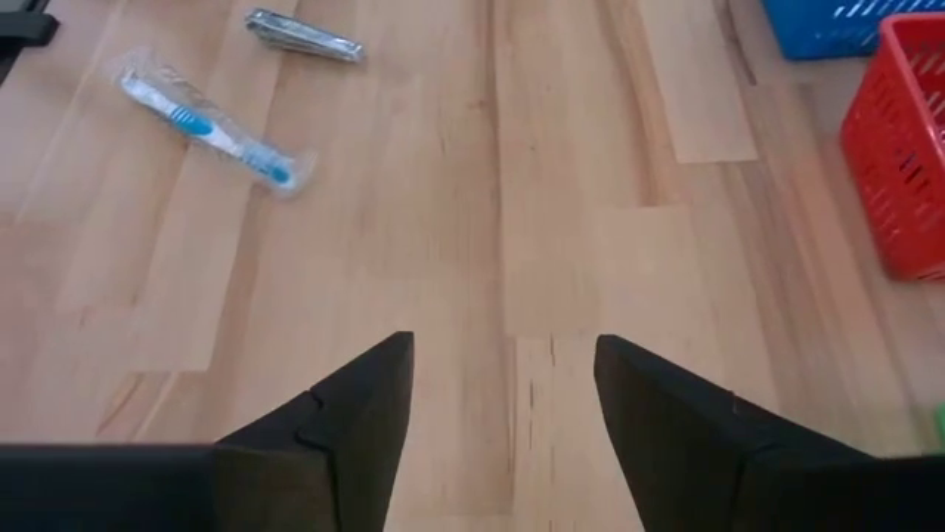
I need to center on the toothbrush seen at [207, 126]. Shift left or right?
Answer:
That's left.
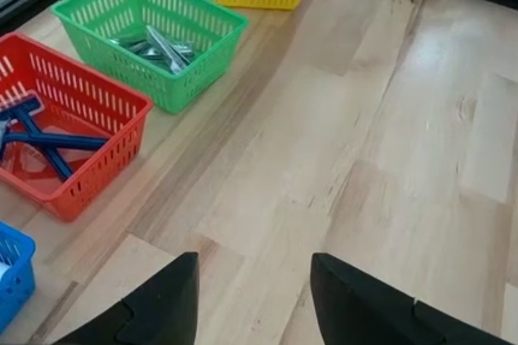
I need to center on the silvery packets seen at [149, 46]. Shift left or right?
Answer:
That's left.
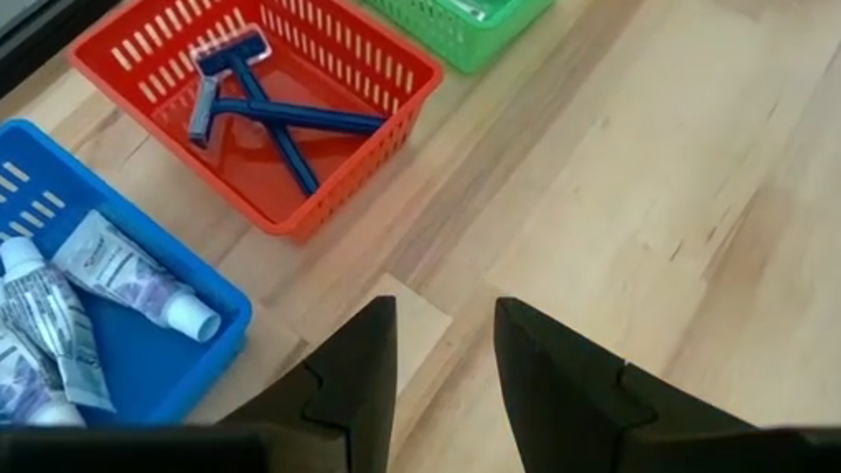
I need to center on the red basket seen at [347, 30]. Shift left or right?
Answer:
That's left.
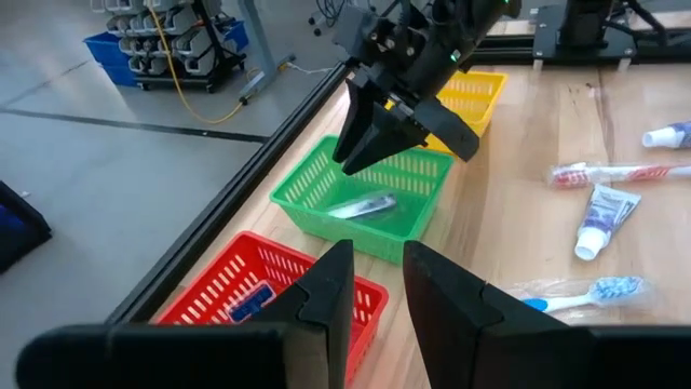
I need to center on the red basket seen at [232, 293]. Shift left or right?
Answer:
That's left.
